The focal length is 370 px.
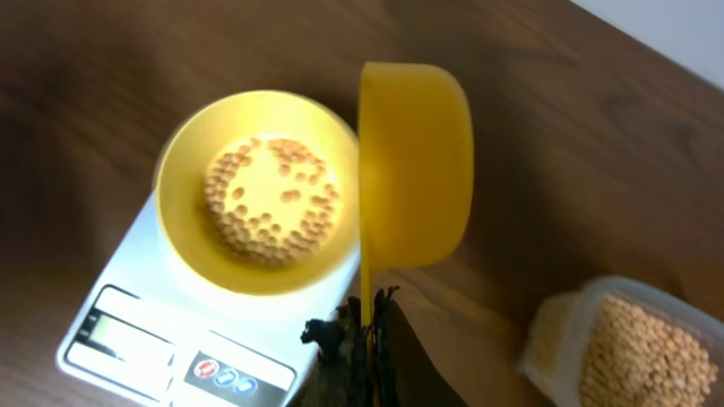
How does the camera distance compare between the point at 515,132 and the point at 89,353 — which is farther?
the point at 515,132

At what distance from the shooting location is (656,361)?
282mm

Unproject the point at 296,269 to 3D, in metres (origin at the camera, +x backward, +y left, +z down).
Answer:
(-0.235, 0.039, 0.044)

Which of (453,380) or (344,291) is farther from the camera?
(453,380)

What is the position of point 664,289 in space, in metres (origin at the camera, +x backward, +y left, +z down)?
(-0.357, -0.301, 0.087)

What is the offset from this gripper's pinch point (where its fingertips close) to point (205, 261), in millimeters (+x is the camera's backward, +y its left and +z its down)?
(-113, 87, -1)

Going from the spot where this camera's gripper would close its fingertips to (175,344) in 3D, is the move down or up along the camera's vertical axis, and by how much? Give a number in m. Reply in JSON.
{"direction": "down", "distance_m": 0.061}

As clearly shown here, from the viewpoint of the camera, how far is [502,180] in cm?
33.6

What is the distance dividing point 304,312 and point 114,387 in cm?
13.0

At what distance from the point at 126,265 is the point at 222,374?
98mm

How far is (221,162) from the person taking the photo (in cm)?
23.5

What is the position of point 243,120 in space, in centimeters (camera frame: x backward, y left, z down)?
(-22.6, 7.1, -5.0)

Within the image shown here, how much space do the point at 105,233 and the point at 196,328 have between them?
0.316ft

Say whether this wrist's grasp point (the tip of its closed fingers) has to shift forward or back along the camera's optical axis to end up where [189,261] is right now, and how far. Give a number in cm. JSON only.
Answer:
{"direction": "forward", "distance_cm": 10.0}

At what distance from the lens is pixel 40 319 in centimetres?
24.5

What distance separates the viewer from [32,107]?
0.262 metres

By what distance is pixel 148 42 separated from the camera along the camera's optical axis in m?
0.286

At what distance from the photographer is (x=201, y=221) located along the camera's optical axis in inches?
8.92

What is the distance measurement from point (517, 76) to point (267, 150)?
0.846 feet

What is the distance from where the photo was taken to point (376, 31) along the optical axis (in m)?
0.329

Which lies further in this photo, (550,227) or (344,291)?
(550,227)

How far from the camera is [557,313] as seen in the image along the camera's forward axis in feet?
0.942

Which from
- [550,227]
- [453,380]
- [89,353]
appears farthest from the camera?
[550,227]

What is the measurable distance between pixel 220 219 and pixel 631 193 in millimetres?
387

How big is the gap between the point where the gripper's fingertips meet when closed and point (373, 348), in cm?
2.1

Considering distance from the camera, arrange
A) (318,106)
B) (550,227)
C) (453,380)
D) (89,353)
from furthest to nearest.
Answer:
(550,227)
(453,380)
(89,353)
(318,106)

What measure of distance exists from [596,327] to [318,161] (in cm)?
24.2
